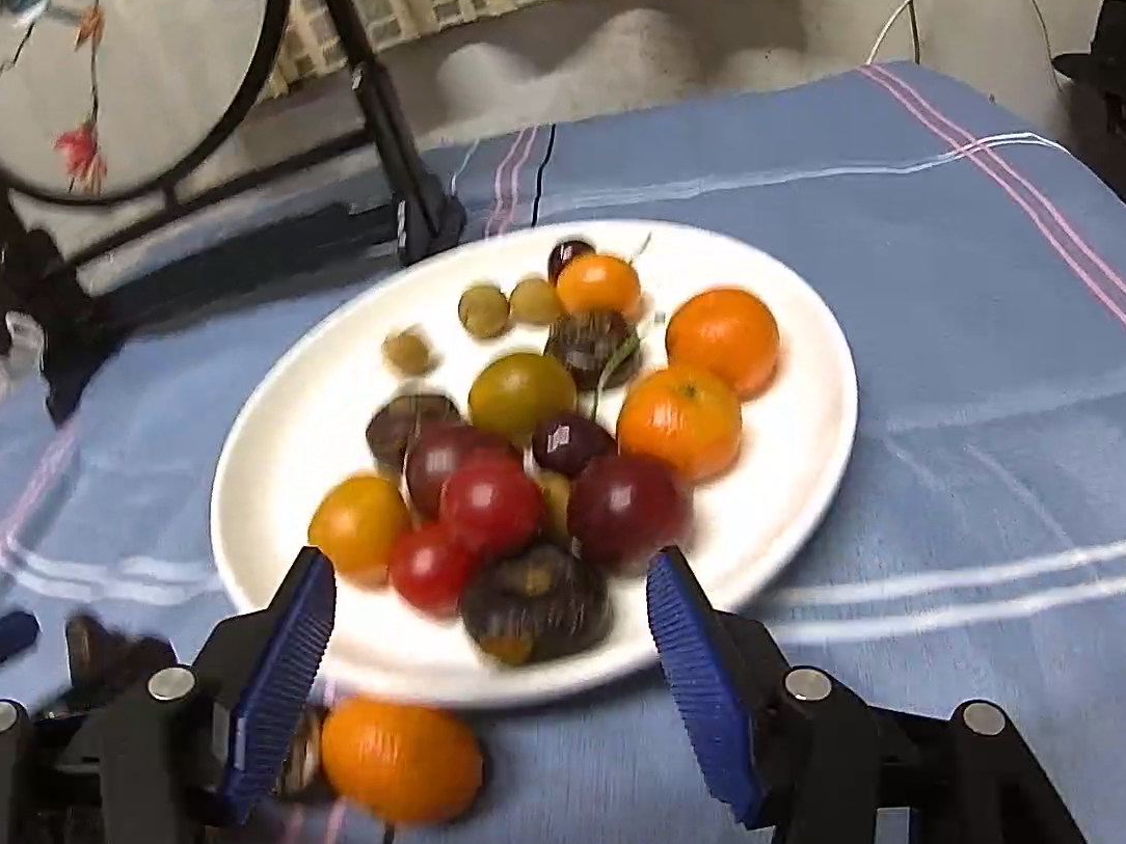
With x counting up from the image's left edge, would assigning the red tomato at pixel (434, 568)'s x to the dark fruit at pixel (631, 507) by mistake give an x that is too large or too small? Too small
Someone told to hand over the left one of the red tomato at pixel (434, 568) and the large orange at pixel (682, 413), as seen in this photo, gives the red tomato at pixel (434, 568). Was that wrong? No
